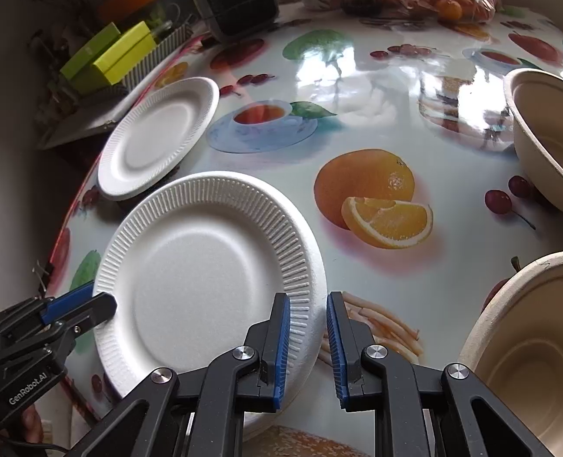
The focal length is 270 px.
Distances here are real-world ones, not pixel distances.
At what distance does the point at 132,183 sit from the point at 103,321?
14.3 cm

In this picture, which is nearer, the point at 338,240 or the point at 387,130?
the point at 338,240

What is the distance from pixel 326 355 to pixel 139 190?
0.681ft

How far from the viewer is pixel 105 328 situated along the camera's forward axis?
0.15 metres

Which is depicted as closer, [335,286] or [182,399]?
[182,399]

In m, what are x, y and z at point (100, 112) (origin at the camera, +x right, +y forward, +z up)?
(-0.401, 0.448, 0.252)

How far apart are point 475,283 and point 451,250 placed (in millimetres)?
24

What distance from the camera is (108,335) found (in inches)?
6.06

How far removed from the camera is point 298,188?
0.584 ft

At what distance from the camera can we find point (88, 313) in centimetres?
13.8

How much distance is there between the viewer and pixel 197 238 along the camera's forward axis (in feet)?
0.57

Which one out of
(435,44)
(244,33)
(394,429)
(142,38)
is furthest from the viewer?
(142,38)

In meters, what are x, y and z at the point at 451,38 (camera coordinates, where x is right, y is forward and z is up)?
(0.200, 0.214, 0.235)

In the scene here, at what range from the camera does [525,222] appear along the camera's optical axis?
11.5cm

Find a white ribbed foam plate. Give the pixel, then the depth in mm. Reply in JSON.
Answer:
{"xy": [201, 279], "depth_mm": 161}

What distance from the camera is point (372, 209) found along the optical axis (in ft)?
0.51

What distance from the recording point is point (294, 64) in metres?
0.26

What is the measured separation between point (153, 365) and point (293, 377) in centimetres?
10.2
